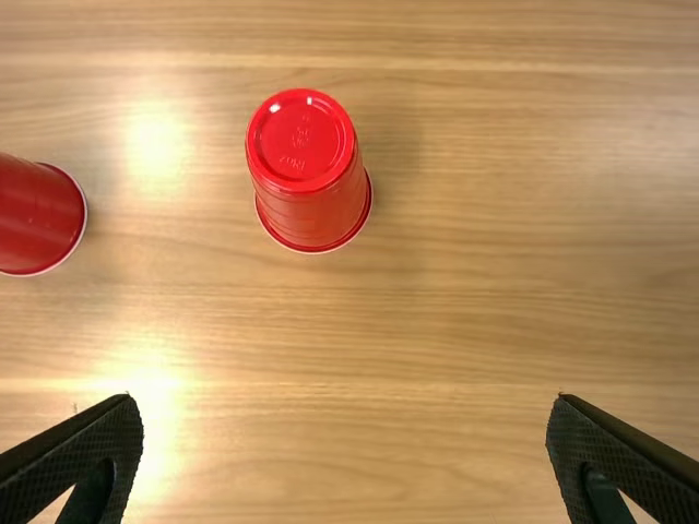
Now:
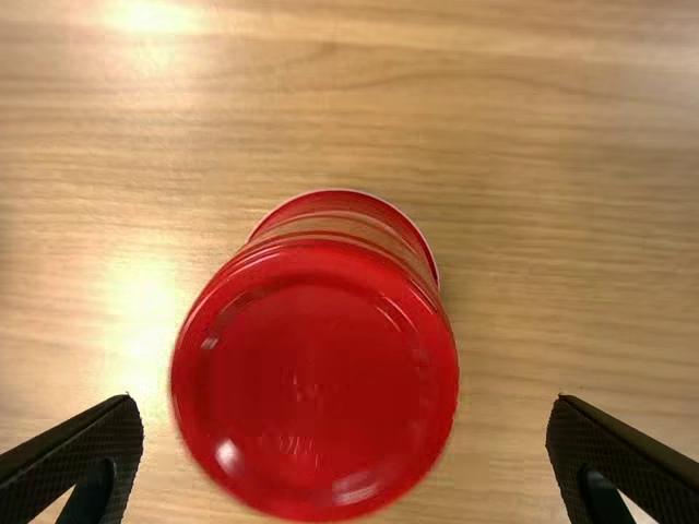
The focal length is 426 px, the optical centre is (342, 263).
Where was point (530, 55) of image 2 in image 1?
[406, 67]
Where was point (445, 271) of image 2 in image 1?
[374, 179]
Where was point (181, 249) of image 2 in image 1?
[223, 177]
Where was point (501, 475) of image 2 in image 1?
[423, 301]
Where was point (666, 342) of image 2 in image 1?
[507, 211]
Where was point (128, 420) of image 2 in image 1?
on the gripper
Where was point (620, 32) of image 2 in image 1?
[451, 54]
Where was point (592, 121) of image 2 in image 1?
[444, 96]
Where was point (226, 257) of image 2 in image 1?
[249, 180]
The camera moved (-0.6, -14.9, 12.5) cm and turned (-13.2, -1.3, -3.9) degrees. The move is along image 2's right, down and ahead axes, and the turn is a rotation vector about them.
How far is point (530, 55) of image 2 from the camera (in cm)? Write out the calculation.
Match in image 1: (406, 67)
Lens distortion: small
Corrected for the turn = (406, 67) rotated by (13.2, 1.3, 3.9) degrees = (445, -64)
Parallax in y = -64 - 55 = -119 px
Pixels from centre = -64 - 263 = -327 px
Depth = (focal length * move down - pixels from centre * move ahead) / parallax = (426 * (-14.9) - (-327) * 12.5) / (-119) = (-6347.4 - (-4087.5)) / (-119) = -2259.9 / (-119) = 19.0 cm
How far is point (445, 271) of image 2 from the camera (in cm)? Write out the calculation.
Match in image 1: (374, 179)
Lens distortion: small
Corrected for the turn = (374, 179) rotated by (13.2, 1.3, 3.9) degrees = (396, 73)
Parallax in y = 73 - 271 = -198 px
Pixels from centre = 73 - 263 = -190 px
Depth = (focal length * move down - pixels from centre * move ahead) / parallax = (426 * (-14.9) - (-190) * 12.5) / (-198) = (-6347.4 - (-2375)) / (-198) = -3972.4 / (-198) = 20.1 cm
